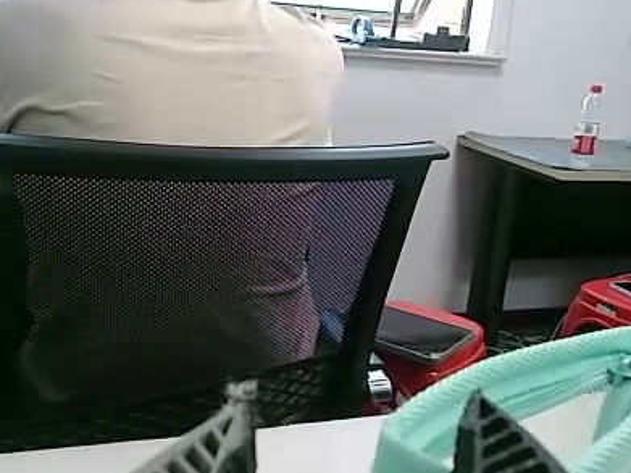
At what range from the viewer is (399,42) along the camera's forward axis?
7.093 ft

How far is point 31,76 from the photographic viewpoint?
25.96 inches

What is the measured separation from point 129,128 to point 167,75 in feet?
0.204

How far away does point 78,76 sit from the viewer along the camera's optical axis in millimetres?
662

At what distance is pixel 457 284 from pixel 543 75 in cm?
68.4

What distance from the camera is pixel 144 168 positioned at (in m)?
0.612

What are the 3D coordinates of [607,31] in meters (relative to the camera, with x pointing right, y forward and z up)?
(0.881, 2.276, 0.616)

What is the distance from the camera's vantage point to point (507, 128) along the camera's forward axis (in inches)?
88.98

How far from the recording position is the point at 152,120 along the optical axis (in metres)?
0.680

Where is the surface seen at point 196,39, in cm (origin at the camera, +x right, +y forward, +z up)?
(-11.4, 70.7, 18.8)

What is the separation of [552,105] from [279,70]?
172.9cm

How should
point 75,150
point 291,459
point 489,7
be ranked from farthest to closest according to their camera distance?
point 489,7 > point 75,150 > point 291,459

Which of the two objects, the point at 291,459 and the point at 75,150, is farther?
the point at 75,150

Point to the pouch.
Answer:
(555, 385)

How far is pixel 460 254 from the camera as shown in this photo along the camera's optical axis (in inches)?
90.04

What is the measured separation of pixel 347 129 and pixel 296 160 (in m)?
1.509

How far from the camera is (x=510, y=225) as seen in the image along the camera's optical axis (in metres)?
2.113
